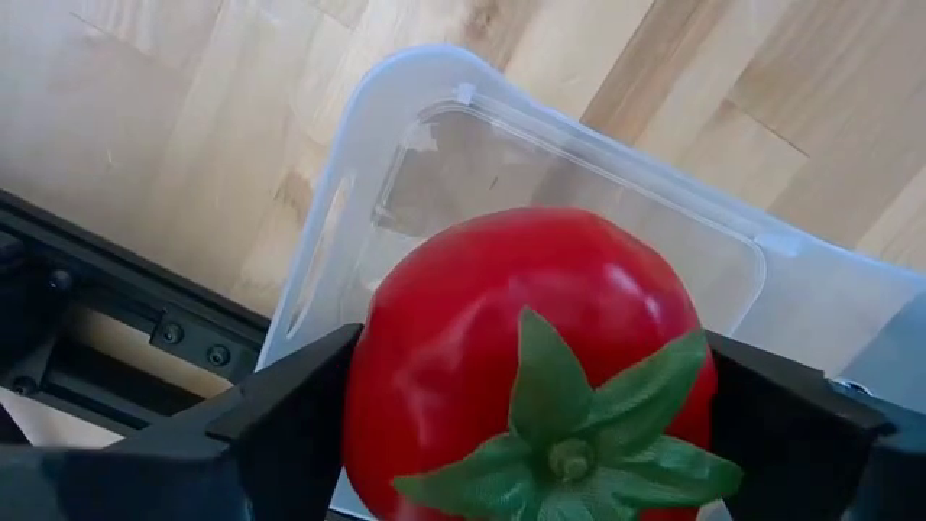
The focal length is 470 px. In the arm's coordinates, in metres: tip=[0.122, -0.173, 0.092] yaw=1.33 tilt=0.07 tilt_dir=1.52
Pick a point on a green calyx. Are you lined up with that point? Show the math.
Green calyx: pixel (583, 462)
Going straight down, the gripper lands at: (510, 346)
Gap right in the picture ≈ 0.004 m
Gap up in the picture ≈ 0.006 m (measured in the arm's xy plane; from this camera angle, the point appears below the landing spot)
Picture right, in the arm's axes = (cos(yaw), sin(yaw)) = (cos(1.33), sin(1.33)) = (0.238, 0.971)
Picture up, in the arm's axes = (-sin(yaw), cos(yaw)) = (-0.971, 0.238)
Move = gap right · picture right + gap up · picture up = 0.004 · (0.238, 0.971) + 0.006 · (-0.971, 0.238) = (-0.005, 0.005) m
New position = tip + move = (0.122, -0.173) + (-0.005, 0.005) = (0.117, -0.168) m
Length of the move = √((-0.005)² + 0.005²) = 0.007 m
Lined up (within 0.02 m)? 0.007 < 0.02, so yes
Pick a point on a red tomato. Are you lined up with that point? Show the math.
Red tomato: pixel (547, 259)
Going straight down, the gripper lands at: (510, 346)
Gap right in the picture ≈ 0.002 m
Gap up in the picture ≈ 0.029 m
Picture right, in the arm's axes = (cos(yaw), sin(yaw)) = (cos(1.33), sin(1.33)) = (0.238, 0.971)
Picture up, in the arm's axes = (-sin(yaw), cos(yaw)) = (-0.971, 0.238)
Move = gap right · picture right + gap up · picture up = 0.002 · (0.238, 0.971) + 0.029 · (-0.971, 0.238) = (-0.028, 0.009) m
New position = tip + move = (0.122, -0.173) + (-0.028, 0.009) = (0.094, -0.164) m
Length of the move = √((-0.028)² + 0.009²) = 0.029 m
Lined up (within 0.02 m)? 0.029 ≥ 0.02, so no
